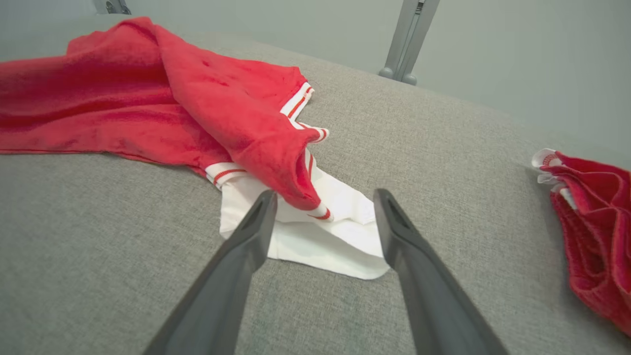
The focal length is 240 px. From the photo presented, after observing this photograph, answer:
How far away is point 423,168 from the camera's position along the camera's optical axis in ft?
0.733

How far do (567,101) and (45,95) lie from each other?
0.944 metres

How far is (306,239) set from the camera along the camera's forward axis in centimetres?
16.4

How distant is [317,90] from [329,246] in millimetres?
202

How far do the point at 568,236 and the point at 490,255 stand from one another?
7.5 centimetres

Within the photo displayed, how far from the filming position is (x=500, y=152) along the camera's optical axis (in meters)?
0.259

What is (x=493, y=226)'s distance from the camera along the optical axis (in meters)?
0.190

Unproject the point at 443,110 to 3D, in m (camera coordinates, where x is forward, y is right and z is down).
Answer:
(0.313, 0.168, -0.087)

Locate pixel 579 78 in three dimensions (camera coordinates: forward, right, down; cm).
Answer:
(53.0, 62.1, -23.1)

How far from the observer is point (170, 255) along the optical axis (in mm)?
154

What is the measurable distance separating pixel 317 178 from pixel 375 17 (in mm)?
611

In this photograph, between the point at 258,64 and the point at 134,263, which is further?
the point at 258,64

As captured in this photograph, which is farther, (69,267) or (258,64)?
(258,64)

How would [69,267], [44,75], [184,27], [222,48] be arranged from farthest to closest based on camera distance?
[184,27], [222,48], [44,75], [69,267]

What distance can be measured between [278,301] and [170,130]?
0.160 m

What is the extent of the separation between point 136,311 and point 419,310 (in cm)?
15.5

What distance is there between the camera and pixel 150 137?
0.194 m

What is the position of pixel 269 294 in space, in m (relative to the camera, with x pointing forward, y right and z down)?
(0.145, -0.027, 0.071)

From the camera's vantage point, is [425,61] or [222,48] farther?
[425,61]

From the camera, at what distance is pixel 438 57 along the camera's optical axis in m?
0.623

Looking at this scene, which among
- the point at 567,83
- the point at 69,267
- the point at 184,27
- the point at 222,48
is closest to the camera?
the point at 69,267

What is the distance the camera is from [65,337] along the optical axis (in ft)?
0.419

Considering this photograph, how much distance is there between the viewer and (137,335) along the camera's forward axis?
0.130 meters
